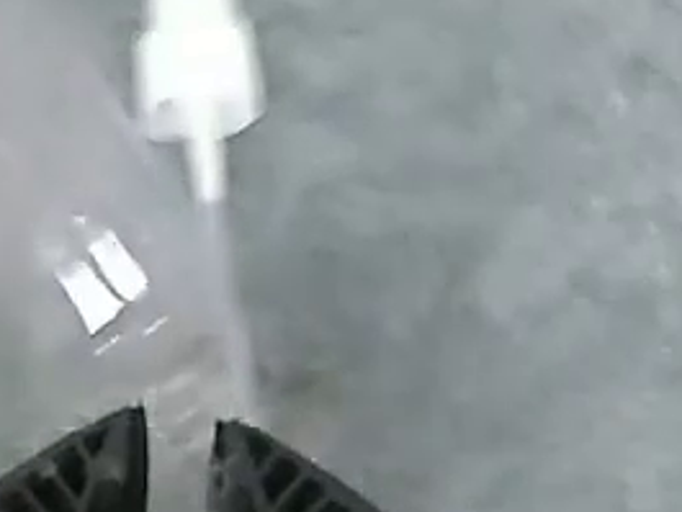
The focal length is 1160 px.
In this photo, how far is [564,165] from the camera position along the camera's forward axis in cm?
26.6

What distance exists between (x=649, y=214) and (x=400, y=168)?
0.06 metres

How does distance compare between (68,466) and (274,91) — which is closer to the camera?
(68,466)

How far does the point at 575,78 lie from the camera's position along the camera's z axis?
0.27 m

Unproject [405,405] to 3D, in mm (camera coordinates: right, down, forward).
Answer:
(13, 31, 239)

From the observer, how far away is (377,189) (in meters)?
0.25

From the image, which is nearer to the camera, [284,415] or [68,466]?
[68,466]

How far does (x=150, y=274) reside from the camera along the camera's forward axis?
22.5 centimetres

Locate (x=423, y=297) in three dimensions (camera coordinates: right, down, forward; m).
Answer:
(0.017, 0.009, 0.246)

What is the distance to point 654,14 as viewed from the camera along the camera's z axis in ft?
0.94

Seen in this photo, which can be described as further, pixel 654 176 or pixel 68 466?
pixel 654 176

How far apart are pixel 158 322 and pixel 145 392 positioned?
1.4cm

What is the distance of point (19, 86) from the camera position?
0.22 m

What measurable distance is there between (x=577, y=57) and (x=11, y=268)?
0.14m

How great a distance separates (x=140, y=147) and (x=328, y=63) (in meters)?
0.05

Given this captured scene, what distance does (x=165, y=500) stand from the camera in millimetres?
216

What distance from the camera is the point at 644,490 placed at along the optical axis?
25.4 centimetres

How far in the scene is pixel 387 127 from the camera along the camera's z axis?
25.2 centimetres

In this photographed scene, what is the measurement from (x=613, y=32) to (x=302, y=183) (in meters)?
0.09

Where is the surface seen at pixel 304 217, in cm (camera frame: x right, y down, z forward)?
(-0.8, -0.8, 24.0)

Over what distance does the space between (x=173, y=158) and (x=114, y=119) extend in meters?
0.01
